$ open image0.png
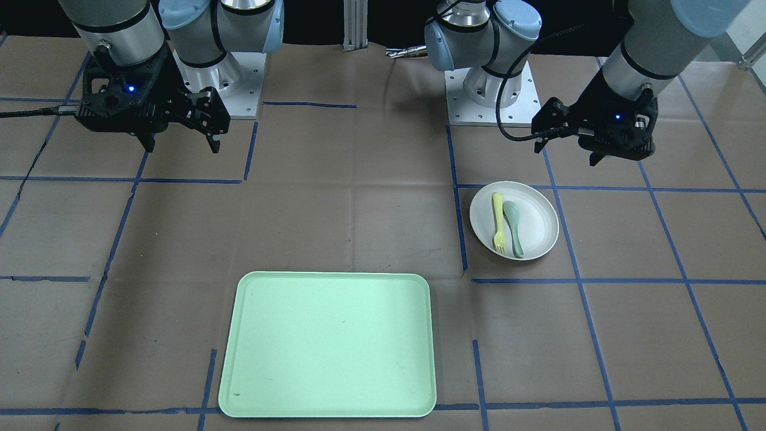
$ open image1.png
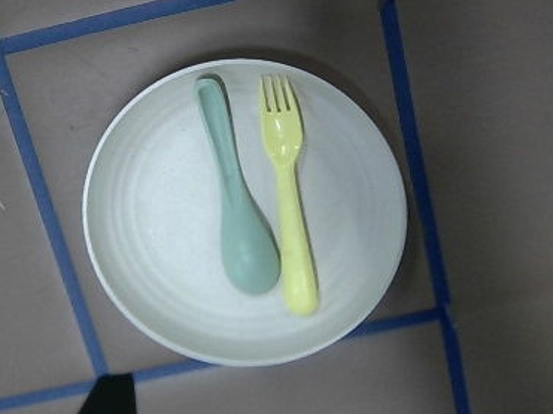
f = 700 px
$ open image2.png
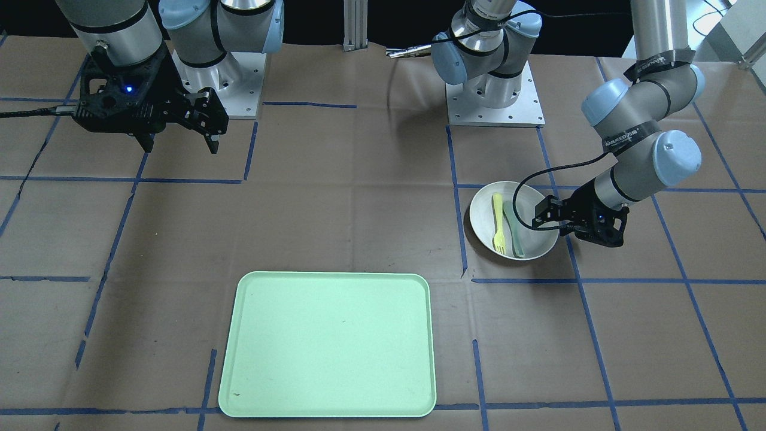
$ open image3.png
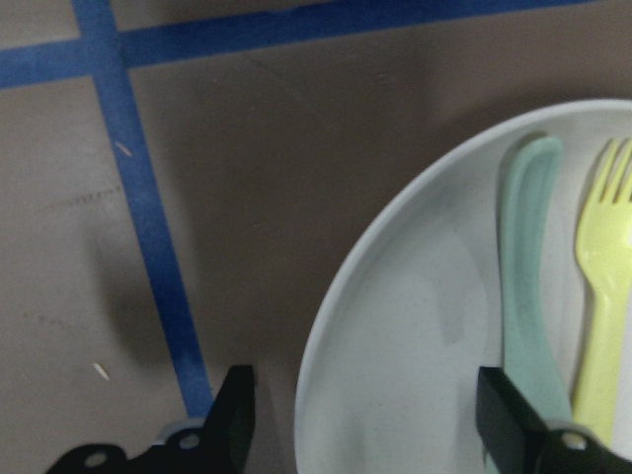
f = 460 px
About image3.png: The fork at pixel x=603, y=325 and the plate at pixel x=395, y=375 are 3.5 inches apart.
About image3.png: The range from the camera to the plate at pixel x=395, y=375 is 7.3 inches.
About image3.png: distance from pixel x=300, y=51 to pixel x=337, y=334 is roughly 3.9 inches
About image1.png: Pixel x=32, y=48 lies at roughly 16.8 inches from the camera.
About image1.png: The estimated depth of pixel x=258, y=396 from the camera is 20.2 inches.
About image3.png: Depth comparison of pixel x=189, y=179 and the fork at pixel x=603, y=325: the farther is the fork at pixel x=603, y=325.
